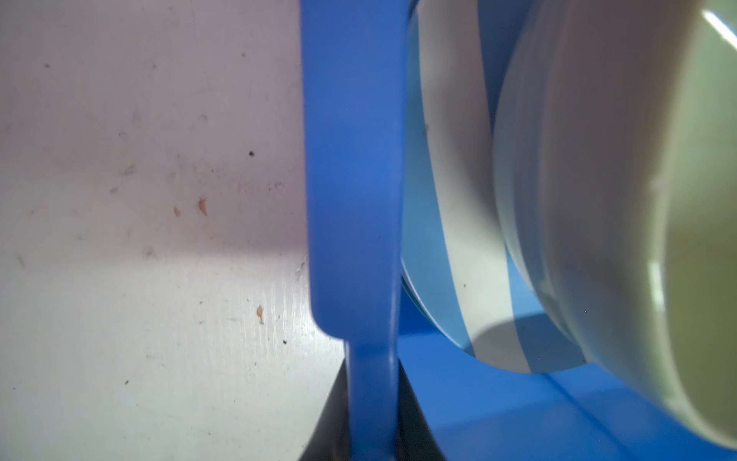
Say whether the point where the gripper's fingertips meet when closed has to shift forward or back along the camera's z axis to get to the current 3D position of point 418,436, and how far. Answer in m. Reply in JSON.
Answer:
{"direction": "back", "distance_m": 0.034}

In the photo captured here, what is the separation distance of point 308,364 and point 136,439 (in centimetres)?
10.3

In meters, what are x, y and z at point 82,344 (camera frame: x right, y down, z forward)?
(-0.151, 0.058, 0.135)

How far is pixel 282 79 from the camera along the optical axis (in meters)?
0.131

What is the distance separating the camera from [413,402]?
7.0 cm

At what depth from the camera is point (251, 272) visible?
14.5 centimetres

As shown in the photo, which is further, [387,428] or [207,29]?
[207,29]

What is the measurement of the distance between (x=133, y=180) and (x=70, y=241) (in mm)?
41

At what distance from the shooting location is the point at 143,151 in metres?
0.125

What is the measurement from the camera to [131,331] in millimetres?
138

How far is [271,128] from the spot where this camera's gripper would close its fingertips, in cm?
11.8

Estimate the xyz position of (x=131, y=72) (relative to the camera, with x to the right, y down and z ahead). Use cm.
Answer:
(-11.0, -6.6, 11.9)

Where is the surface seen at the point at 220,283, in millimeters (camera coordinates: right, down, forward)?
(-83, 30, 143)

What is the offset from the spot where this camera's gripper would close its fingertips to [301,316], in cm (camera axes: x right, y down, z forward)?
(-4.1, 0.0, 6.1)

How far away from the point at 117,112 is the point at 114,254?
2.54 inches

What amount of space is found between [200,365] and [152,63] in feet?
0.487

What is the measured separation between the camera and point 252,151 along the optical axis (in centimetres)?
13.4

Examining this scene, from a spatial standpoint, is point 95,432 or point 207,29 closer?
point 207,29

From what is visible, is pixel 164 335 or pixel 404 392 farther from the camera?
pixel 164 335

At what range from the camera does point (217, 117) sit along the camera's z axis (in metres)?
0.128

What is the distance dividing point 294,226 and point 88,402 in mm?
143

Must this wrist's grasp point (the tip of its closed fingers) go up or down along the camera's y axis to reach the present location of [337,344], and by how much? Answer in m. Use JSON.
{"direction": "down", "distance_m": 0.019}

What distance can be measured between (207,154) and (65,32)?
6.9cm

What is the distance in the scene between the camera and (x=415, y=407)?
0.069 metres

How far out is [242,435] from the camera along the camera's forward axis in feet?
0.530

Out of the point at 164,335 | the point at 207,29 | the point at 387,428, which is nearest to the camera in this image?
the point at 387,428

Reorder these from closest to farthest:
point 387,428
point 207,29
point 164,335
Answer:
point 387,428 < point 207,29 < point 164,335
